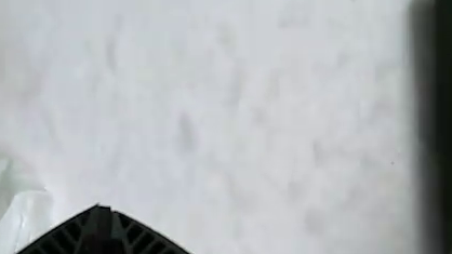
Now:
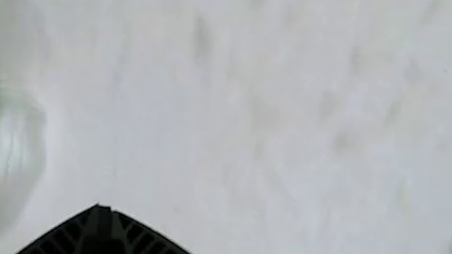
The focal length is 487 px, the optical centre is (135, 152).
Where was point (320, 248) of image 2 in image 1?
out of view
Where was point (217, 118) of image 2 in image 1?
[201, 200]
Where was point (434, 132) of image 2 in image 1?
[388, 212]
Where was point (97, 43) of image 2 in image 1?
[98, 137]
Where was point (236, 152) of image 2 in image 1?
[218, 230]
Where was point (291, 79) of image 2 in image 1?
[262, 167]
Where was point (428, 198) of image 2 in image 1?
out of view
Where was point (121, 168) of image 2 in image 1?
hidden
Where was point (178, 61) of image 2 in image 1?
[166, 151]
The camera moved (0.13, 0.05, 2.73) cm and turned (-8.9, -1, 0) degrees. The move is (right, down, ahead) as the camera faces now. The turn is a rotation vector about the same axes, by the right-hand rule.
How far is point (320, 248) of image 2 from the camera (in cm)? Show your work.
Same point in image 1: out of view, so can't triangulate
Depth by eye ≈ 19.3 cm
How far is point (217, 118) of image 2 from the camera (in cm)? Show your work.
Same point in image 1: (201, 200)
Lens distortion: small
Without the rotation = (201, 200) rotated by (8.9, 1, 0) degrees = (209, 124)
Parallax in x = 209 − 217 = -8 px, too small to triangulate
Depth by eye ≈ 17.5 cm
